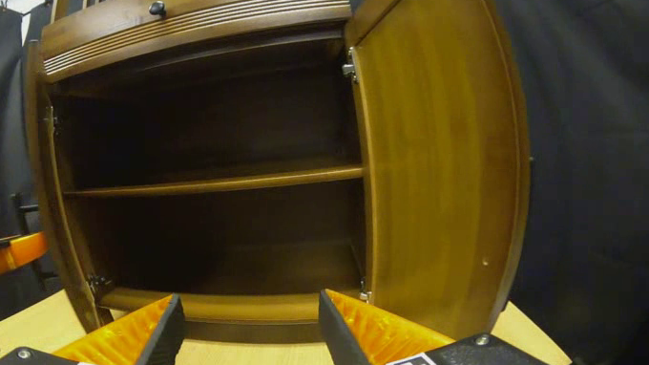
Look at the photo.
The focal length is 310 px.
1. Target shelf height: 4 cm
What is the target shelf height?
The target shelf height is 4 cm.
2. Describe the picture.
An open, empty brown wooden cabinet with one shelf stands in front of dark curtains, with orange and black gripper fingers at the bottom edge.
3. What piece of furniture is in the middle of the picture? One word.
Cabinet
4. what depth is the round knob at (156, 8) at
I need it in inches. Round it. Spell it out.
Thirteen inches
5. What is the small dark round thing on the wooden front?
A drawer knob
